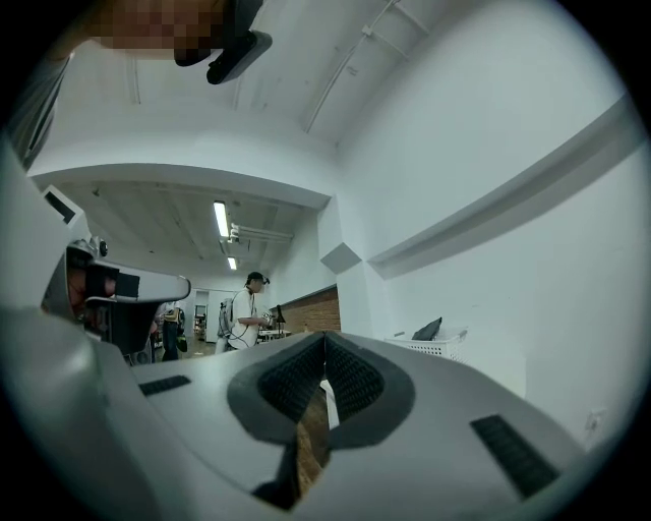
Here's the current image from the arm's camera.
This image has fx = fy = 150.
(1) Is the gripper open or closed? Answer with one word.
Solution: Open
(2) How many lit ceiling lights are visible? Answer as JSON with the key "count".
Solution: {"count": 2}
(3) Estimate the distance between the camera and the point at [211, 299].
Solution: about 4.82m
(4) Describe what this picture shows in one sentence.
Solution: A fisheye view from a gripper in a large white-walled room, with a white basket holding something dark on the right and a person in a white top and dark cap standing in the background.
(5) The point at [255, 209] is how far from the camera?
Solution: about 2.93m
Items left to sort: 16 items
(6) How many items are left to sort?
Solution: 16 items
